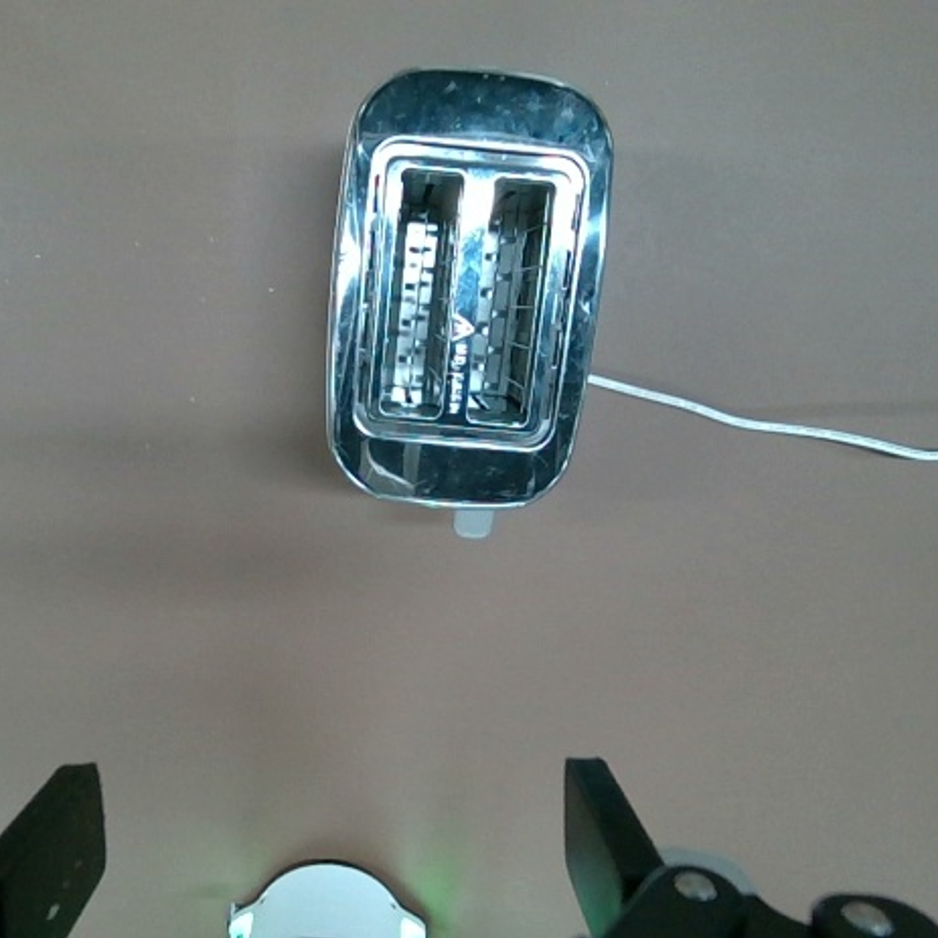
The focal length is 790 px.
the toaster at x=469, y=292 measured width: 15.3 centimetres
the toaster at x=469, y=292 measured length: 24.1 centimetres
